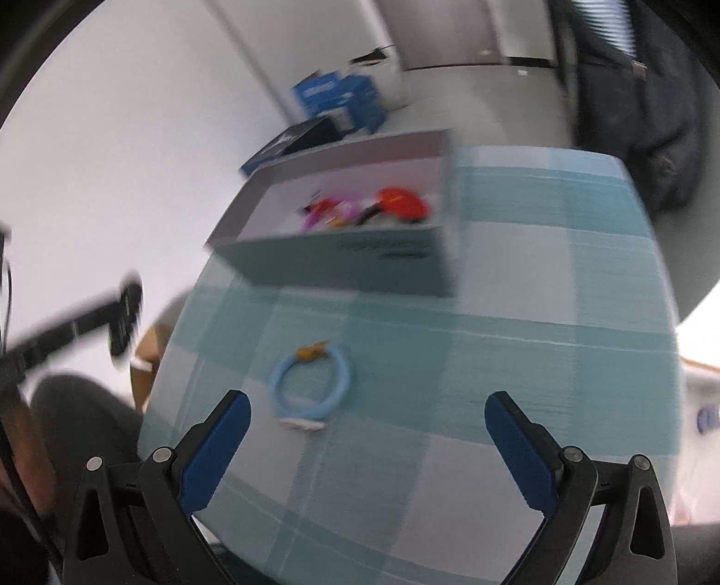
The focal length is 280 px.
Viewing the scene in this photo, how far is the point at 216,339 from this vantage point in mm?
229

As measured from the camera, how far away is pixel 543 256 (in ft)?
0.502

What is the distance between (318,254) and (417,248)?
0.061m

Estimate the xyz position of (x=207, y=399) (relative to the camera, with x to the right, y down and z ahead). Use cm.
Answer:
(-12.7, 8.6, 19.9)

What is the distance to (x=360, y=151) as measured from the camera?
19.9cm

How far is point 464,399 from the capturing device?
133 mm

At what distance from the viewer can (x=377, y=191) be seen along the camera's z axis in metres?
0.227

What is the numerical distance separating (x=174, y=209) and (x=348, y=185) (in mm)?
872

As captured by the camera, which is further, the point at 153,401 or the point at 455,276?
the point at 153,401

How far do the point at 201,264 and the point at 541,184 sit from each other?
3.428 feet

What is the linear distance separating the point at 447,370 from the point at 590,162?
0.750ft

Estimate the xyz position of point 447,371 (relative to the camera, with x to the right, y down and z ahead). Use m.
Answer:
(0.048, 0.042, 0.144)

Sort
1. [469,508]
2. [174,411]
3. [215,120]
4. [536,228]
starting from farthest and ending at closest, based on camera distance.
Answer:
[215,120]
[174,411]
[536,228]
[469,508]

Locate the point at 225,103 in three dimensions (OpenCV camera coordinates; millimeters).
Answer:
(-529, -748, 843)

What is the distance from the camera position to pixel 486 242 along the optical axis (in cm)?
17.5

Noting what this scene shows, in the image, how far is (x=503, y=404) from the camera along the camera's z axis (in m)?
0.086

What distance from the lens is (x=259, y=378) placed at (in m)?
0.190

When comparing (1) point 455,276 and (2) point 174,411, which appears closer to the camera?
(1) point 455,276

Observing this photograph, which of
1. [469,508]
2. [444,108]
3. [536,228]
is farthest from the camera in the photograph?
[444,108]

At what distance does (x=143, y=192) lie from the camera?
686mm

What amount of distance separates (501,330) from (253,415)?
170mm

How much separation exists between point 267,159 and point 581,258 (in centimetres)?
98.4

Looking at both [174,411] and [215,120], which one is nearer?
[174,411]
